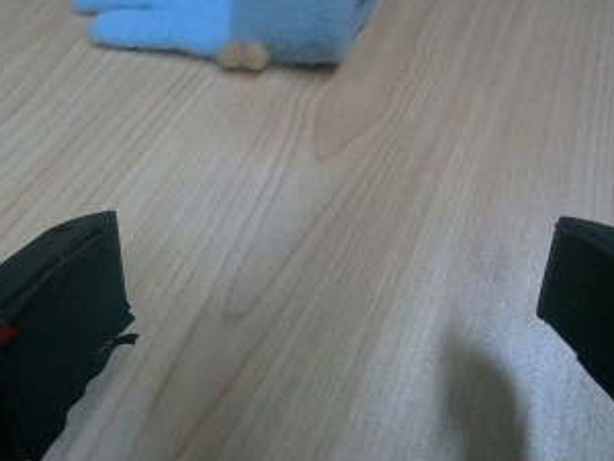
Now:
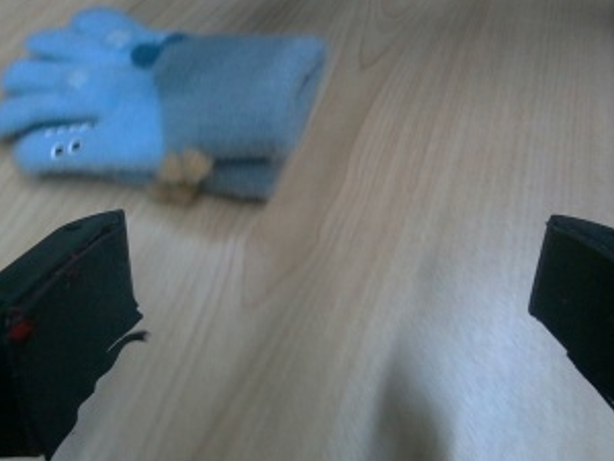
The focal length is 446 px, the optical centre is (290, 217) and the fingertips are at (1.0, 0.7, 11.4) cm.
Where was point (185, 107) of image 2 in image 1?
[252, 3]
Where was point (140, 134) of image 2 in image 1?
[208, 21]
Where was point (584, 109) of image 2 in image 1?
out of view
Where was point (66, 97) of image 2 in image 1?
out of view
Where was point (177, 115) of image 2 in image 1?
[244, 9]
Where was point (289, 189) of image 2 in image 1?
[358, 64]
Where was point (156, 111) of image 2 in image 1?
[226, 2]
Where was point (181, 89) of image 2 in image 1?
out of view
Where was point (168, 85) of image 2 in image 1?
out of view
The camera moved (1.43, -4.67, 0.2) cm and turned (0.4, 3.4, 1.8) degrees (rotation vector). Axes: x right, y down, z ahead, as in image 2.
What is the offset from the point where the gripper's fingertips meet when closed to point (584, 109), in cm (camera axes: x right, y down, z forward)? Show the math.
Same point in image 1: out of view, so can't triangulate
Estimated depth ≈ 19.5 cm
Right of the camera ≈ 13.0 cm
Down from the camera ≈ -4.8 cm
From the fingertips = (right, down, depth) - fingertips = (13.0, -4.8, 19.5) - (1.0, 0.7, 11.4) = (12.0, -5.5, 8.1) cm
Between the fingers? no
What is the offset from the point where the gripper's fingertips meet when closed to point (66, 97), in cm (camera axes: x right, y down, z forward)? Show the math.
Same point in image 1: out of view, so can't triangulate
Estimated depth ≈ 17.8 cm
Right of the camera = (x - centre x) · depth / focal length = (66 - 290) · 17.8 / 446 = -8.9 cm
Down from the camera = (y - centre y) · depth / focal length = (97 - 217) · 17.8 / 446 = -4.8 cm
From the fingertips = (right, down, depth) - fingertips = (-8.9, -4.8, 17.8) - (1.0, 0.7, 11.4) = (-9.9, -5.5, 6.4) cm
Between the fingers? no
